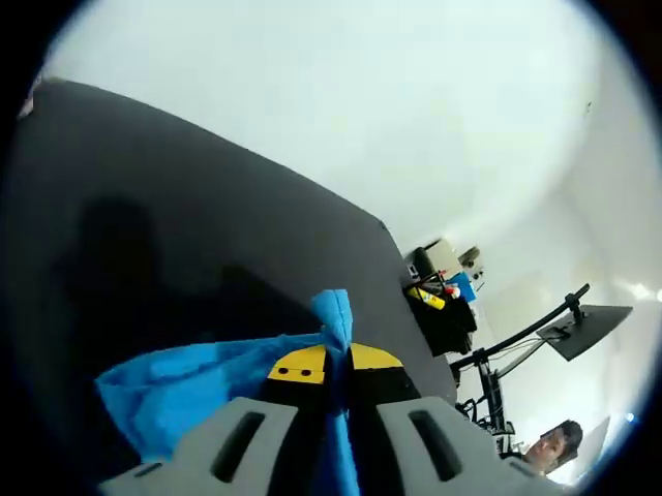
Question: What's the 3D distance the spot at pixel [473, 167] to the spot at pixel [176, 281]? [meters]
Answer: 0.892

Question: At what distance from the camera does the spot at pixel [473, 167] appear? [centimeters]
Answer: 66.7

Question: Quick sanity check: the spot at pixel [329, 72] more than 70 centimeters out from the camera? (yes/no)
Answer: No.

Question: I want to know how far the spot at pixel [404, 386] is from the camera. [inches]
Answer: 2.8

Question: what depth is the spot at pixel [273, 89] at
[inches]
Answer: 11.7

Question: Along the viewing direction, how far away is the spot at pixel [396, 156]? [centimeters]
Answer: 54.2

